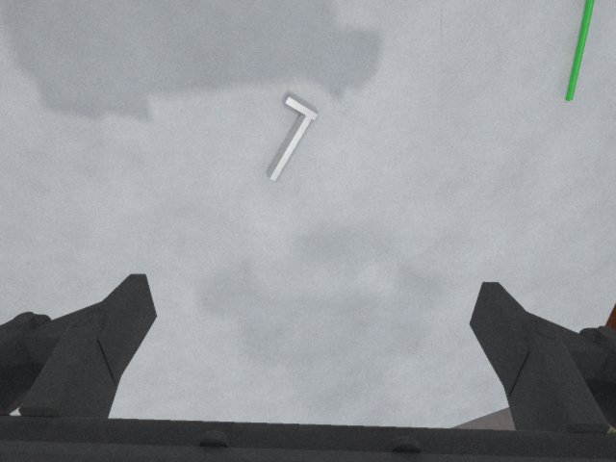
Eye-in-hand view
In the wrist camera image, the vertical offset of the hex key from the gripper's pointing line is 2.0 cm up.
The straight-line distance between the gripper tips and the spot at pixel (560,284) is 40.7 cm.
For a straight-on approach to the spot at pixel (353,314), shift the end effector 3.9 cm to the right and 16.3 cm down.
To reach the hex key, the hand has to go left.
